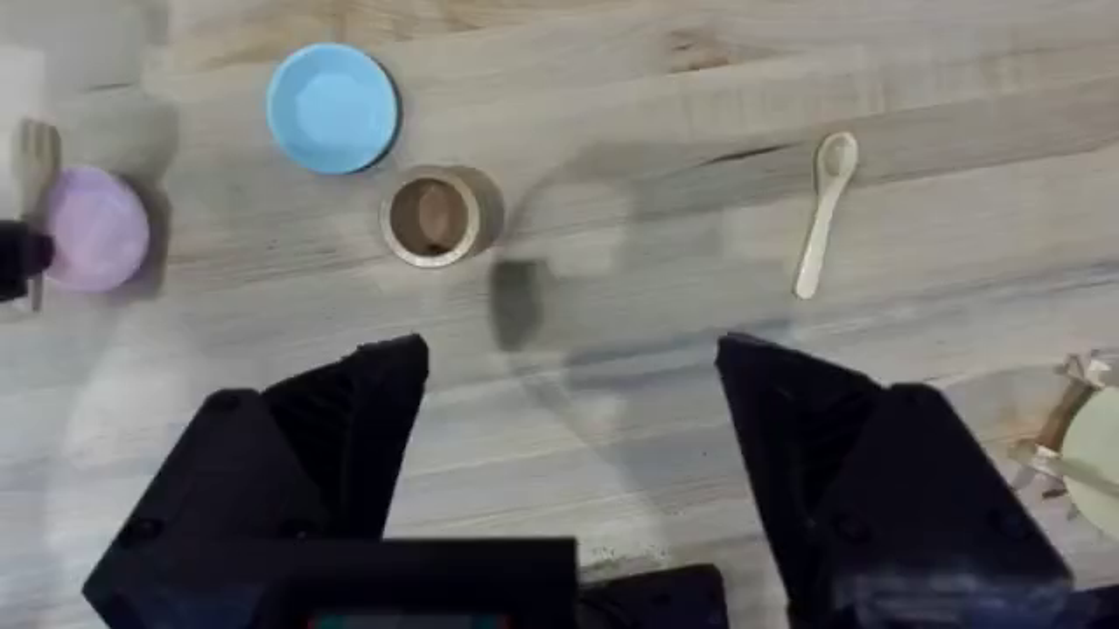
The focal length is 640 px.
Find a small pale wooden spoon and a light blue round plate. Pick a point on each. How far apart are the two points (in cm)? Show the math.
Small pale wooden spoon: at (822, 189), depth ≈ 42.1 cm
Light blue round plate: at (333, 107), depth ≈ 40.2 cm
Gap across the image ≈ 31.9 cm
Depth gap = 42.1 - 40.2 = 1.9 cm
Straight-line distance = √(gap across the image² + depth gap²) = √(31.9² + 1.9²) = 32.0 cm
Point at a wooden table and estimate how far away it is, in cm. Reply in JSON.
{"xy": [701, 456], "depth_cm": 44.2}
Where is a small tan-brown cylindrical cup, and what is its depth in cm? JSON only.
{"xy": [430, 217], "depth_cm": 38.3}
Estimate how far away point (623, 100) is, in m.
0.41
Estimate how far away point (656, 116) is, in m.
0.41
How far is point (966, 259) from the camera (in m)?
0.43
